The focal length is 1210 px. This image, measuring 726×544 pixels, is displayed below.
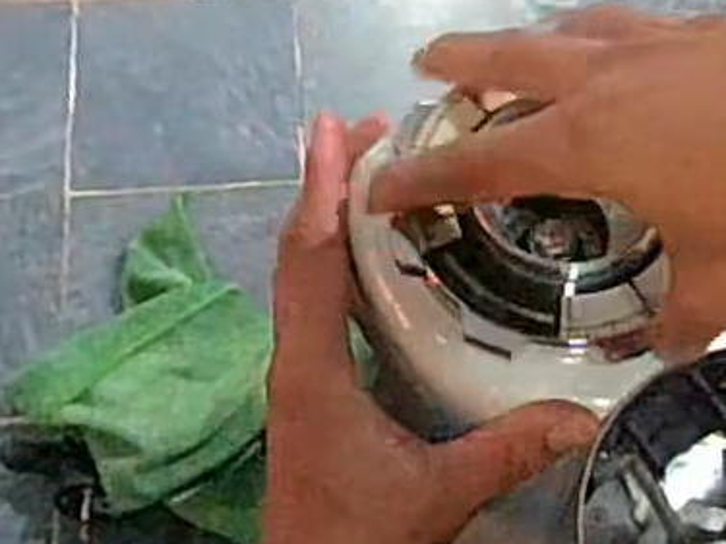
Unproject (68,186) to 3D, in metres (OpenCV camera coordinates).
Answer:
(-0.188, -0.054, 0.799)

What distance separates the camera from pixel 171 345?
0.702 meters

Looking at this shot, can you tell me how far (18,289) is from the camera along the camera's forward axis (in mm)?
771

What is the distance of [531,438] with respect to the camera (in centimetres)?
36.8

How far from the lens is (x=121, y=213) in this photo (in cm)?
78.9

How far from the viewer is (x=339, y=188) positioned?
41.8 centimetres

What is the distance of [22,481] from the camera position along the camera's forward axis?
0.720m

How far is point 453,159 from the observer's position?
0.347 metres

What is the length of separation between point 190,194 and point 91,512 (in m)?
0.221

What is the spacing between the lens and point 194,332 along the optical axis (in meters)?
0.718

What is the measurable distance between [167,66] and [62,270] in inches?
6.21

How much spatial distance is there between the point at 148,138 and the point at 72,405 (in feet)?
0.706

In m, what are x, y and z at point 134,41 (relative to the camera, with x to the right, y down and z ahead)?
(-0.153, -0.154, 0.842)

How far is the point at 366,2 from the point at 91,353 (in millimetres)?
329

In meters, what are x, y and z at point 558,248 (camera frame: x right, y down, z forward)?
(0.068, -0.008, 0.417)

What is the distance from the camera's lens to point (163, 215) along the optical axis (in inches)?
30.51

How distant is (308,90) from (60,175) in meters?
0.171
